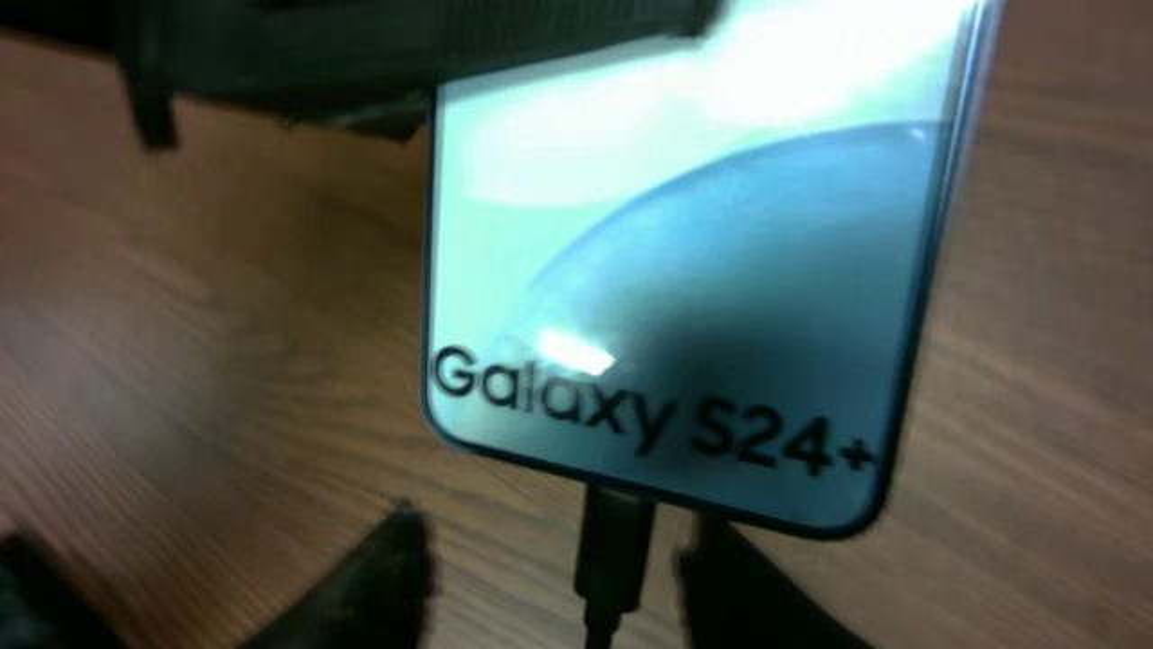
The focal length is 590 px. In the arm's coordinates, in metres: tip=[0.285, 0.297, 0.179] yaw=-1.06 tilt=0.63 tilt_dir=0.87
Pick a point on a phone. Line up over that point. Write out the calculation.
Phone: pixel (694, 188)
Spot straight below the gripper: (673, 457)
Gap right in the picture ≈ 0.023 m
Gap up in the picture ≈ 0.050 m
Picture right, in the arm's axes = (cos(yaw), sin(yaw)) = (cos(-1.06), sin(-1.06)) = (0.489, -0.872)
Picture up, in the arm's axes = (-sin(yaw), cos(yaw)) = (0.872, 0.489)
Move = gap right × picture right + gap up × picture up = 0.023 × (0.489, -0.872) + 0.050 × (0.872, 0.489) = (0.055, 0.004) m
Target = tip + move = (0.285, 0.297) + (0.055, 0.004) = (0.340, 0.301) m
Distance to move = √(0.055² + 0.004²) = 0.055 m
Lined up before the move (within 0.02 m)? 0.055 ≥ 0.02, so no
